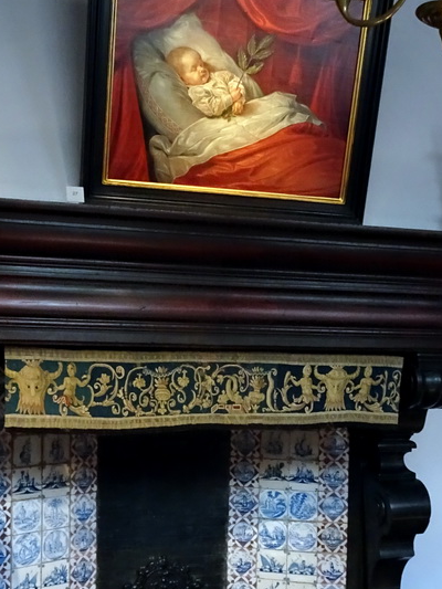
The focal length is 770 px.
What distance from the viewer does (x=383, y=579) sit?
255 centimetres

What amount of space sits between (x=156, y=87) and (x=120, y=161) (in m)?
0.22

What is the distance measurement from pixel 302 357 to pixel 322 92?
2.49 feet

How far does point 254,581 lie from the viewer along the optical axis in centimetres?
274

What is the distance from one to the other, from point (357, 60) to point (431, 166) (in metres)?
0.45

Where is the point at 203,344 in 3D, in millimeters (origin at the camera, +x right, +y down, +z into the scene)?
(-48, 140, 2144)

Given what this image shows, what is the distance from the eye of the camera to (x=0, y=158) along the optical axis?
2106 millimetres

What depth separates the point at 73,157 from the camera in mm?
2160

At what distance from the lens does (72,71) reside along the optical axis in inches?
85.9

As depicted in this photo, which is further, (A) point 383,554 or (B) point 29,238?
(A) point 383,554

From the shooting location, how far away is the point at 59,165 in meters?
2.15

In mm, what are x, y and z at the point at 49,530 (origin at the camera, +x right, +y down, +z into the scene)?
(-568, 779, 2477)

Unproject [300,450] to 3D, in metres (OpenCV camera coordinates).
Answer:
(0.29, 0.56, 2.74)

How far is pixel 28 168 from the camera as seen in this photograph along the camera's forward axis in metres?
2.12

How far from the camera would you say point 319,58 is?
7.45 feet

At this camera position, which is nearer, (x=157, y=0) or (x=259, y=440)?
(x=157, y=0)

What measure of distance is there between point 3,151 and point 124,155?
32cm

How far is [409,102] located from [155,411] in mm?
1263

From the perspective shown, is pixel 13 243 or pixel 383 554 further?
pixel 383 554

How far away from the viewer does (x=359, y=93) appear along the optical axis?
7.57 ft

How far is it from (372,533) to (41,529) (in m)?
1.11
